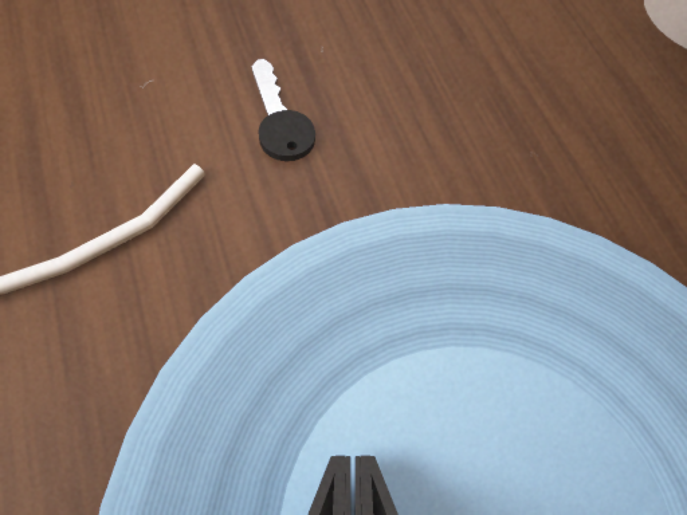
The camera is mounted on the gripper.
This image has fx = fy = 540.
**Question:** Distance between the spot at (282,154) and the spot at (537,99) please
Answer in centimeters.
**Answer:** roughly 11.4 cm

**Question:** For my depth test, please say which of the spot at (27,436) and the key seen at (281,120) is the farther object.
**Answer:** the key seen at (281,120)

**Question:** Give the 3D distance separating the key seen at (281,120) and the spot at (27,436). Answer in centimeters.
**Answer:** roughly 13.8 cm

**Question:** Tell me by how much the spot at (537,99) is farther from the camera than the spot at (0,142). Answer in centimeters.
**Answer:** roughly 3.1 cm

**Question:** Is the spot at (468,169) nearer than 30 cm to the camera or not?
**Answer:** yes

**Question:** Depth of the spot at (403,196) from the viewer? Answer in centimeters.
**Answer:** roughly 20.6 cm

